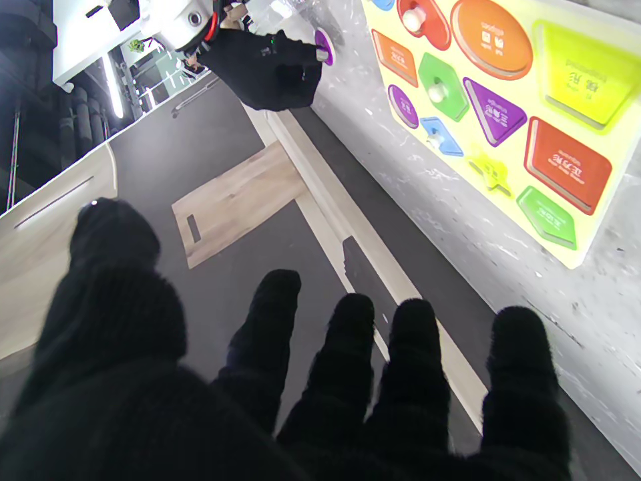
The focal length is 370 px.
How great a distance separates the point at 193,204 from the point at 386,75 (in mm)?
636

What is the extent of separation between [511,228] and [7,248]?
129.1cm

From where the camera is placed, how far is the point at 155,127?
1.07 m

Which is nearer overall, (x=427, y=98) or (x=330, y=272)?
(x=427, y=98)

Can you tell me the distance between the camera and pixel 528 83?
7.79 inches

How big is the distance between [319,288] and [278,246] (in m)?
0.13

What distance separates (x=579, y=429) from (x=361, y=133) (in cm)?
42.8

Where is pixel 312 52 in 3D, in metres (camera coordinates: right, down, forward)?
(-0.010, -0.201, 0.389)

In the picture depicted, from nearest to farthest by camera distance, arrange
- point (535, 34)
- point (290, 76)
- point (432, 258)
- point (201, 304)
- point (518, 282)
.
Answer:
1. point (535, 34)
2. point (518, 282)
3. point (290, 76)
4. point (432, 258)
5. point (201, 304)

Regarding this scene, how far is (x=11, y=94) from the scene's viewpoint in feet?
8.93

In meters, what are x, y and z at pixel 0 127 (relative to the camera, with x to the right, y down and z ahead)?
(-2.538, -0.892, 2.605)

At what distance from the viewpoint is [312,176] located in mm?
773

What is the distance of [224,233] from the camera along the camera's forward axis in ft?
2.55

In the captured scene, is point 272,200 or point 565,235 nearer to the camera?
point 565,235

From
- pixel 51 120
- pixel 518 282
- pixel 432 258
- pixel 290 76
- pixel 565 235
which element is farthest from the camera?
pixel 51 120

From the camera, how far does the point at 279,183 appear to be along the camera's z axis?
79.6 centimetres

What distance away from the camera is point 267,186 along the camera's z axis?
80.3 centimetres

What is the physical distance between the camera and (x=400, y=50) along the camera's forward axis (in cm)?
28.4

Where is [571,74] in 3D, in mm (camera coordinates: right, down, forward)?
(111, -74, 173)

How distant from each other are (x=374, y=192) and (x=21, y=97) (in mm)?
3532

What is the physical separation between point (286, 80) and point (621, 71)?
32.0 centimetres

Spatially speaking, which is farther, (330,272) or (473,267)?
(330,272)

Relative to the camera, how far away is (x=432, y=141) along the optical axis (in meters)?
0.33
